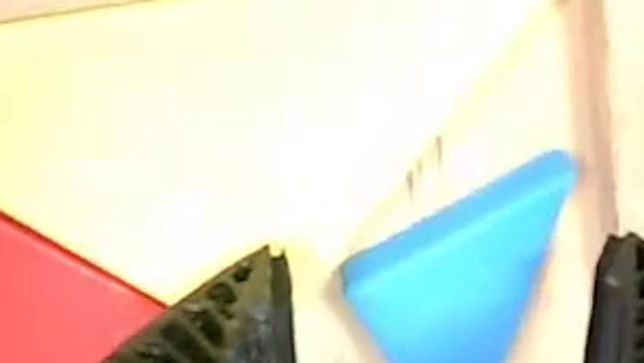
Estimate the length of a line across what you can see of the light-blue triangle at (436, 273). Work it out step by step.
True span ≈ 2.4 cm
Edges: (373, 247), (527, 311)
Span in the image = sqrt((527 - 373)^2 + (311 - 247)^2) = 167 px
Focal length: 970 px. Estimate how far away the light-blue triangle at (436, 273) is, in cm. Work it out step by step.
Distance from the camera = focal length * true span / span in the image = 970 * 2.4 / 167 = 13.9 cm
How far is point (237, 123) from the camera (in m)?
0.125
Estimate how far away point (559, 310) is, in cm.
14.6
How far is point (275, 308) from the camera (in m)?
0.121
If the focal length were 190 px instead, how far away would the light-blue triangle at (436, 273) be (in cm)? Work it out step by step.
Distance from the camera = focal length * true span / span in the image = 190 * 2.4 / 167 = 2.7 cm
